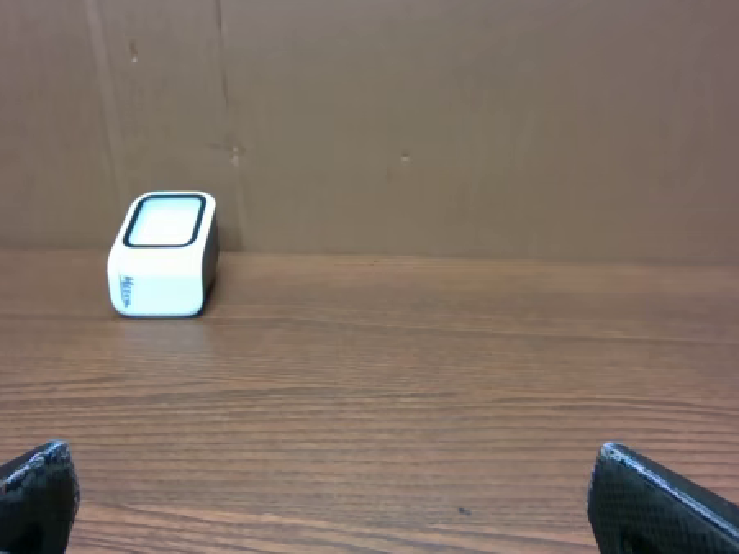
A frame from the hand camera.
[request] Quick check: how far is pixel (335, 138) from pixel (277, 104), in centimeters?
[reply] 7.2 centimeters
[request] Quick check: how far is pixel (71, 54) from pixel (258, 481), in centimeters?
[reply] 50.2 centimeters
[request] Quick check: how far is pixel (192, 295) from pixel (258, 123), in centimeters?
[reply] 21.3 centimeters
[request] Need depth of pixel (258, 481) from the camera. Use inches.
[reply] 12.7 inches
